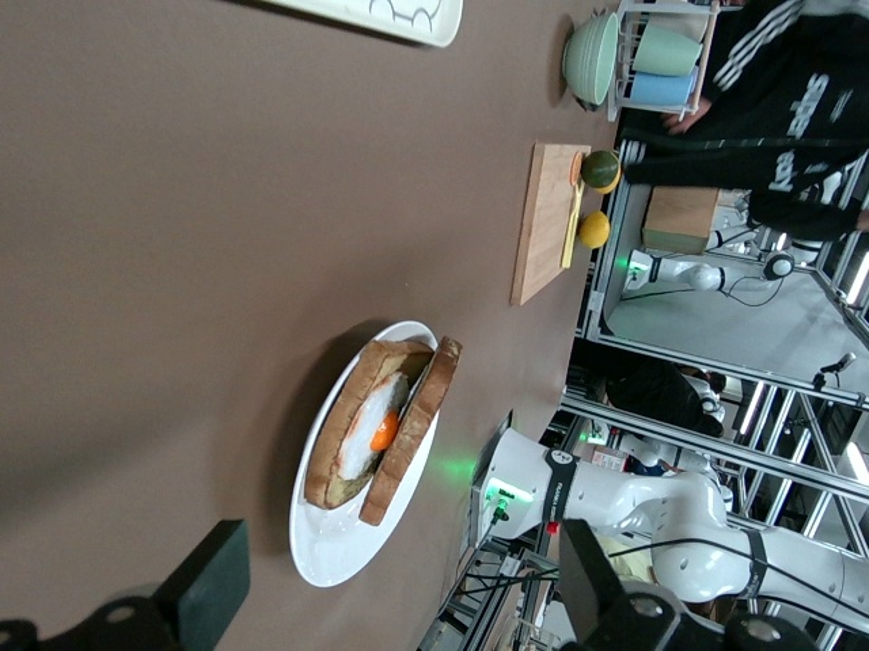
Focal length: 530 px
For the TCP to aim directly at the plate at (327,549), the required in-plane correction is 3.1 inches to the left and 5.3 inches down.
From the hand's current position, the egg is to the left.
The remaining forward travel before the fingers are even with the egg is 8.7 inches.
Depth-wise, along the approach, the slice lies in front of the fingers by 8.3 inches.
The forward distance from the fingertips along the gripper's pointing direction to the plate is 9.6 inches.
